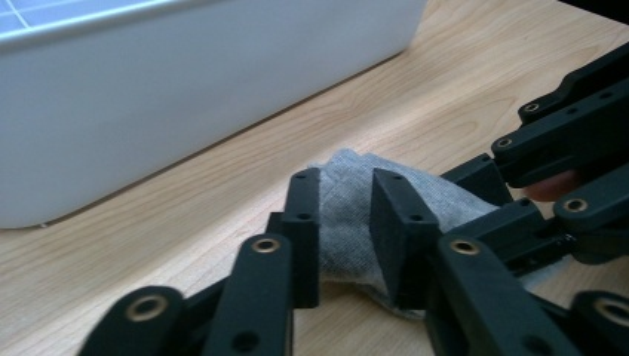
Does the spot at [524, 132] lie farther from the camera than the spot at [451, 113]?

No

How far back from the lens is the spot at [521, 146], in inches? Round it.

5 in

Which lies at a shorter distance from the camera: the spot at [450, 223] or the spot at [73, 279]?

The spot at [450, 223]

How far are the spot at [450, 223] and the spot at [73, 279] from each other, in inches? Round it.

5 in

